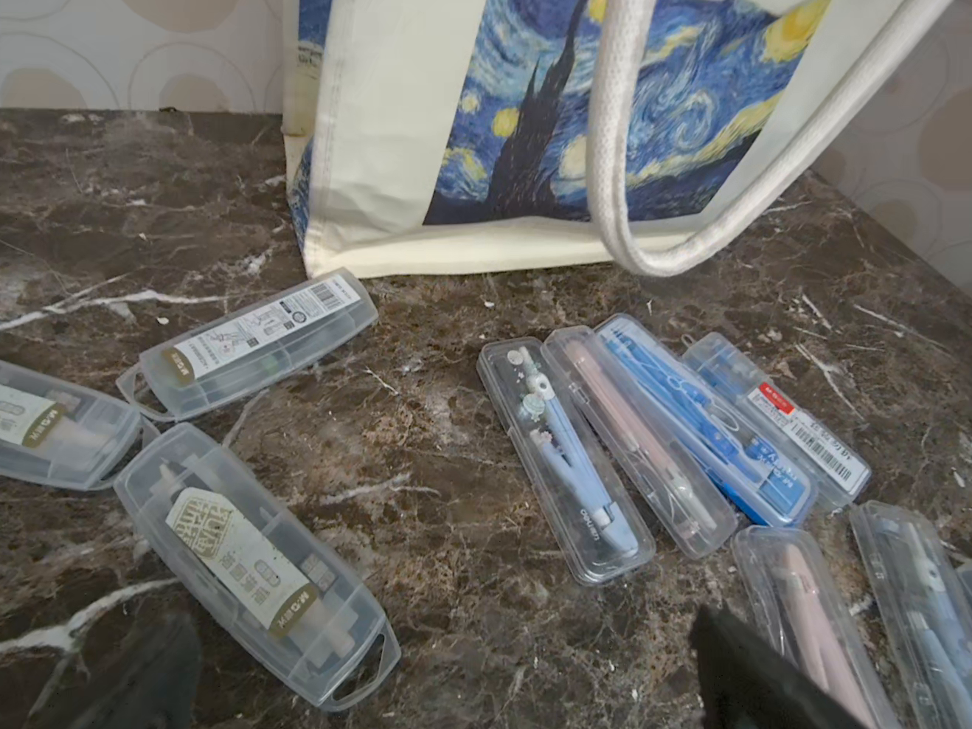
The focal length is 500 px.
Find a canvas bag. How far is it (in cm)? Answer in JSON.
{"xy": [506, 103], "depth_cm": 23.8}
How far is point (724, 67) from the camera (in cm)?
27.7
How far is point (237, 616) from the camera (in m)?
0.19
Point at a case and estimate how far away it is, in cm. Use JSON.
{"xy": [585, 499], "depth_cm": 25.7}
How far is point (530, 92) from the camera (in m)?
0.23
